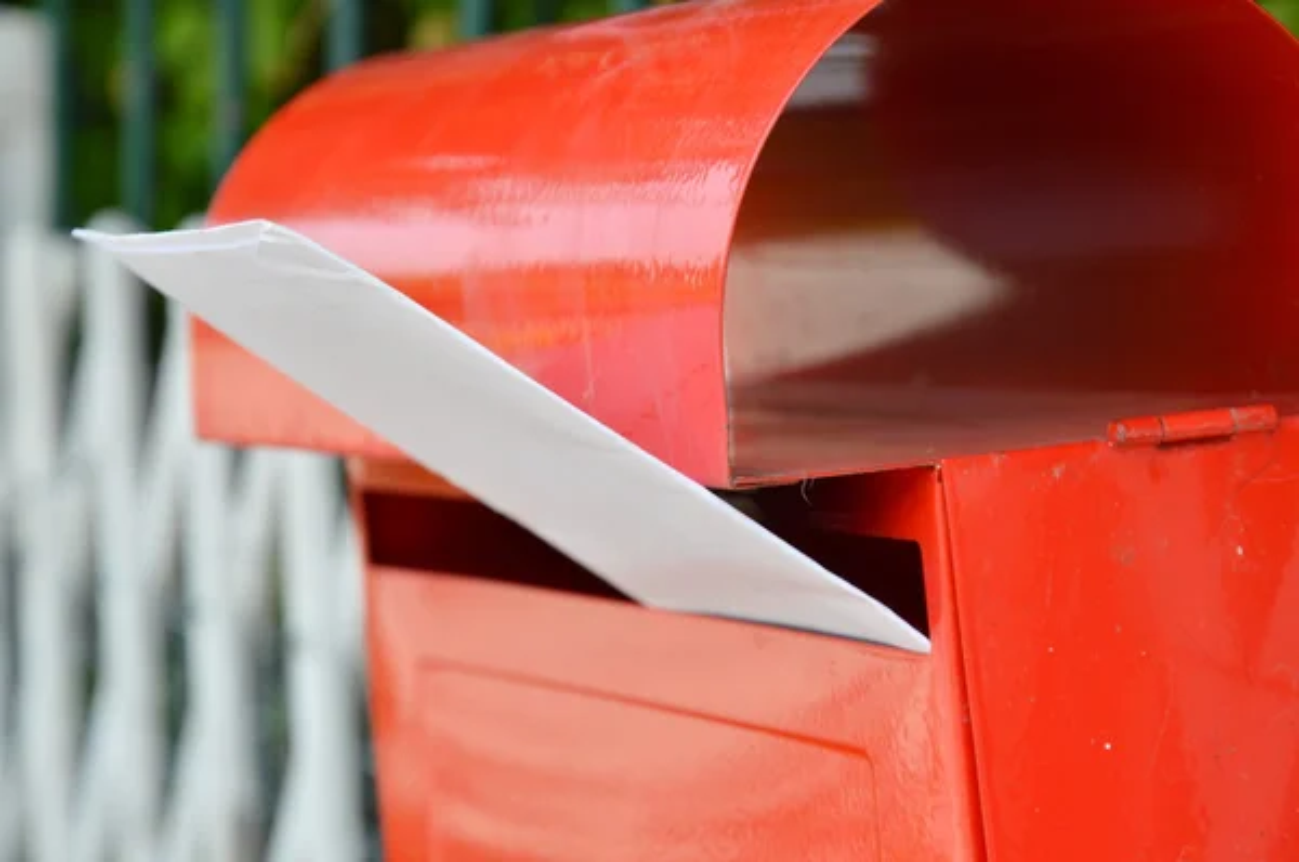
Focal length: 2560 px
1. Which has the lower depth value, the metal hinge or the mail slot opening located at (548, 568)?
The metal hinge.
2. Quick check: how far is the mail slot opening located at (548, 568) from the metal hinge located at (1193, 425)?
23.1 cm.
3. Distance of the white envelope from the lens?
63.2 cm.
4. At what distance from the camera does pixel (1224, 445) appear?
64.2 cm.
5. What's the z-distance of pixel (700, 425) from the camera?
61.0 cm.
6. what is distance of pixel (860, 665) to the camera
62.9 cm.
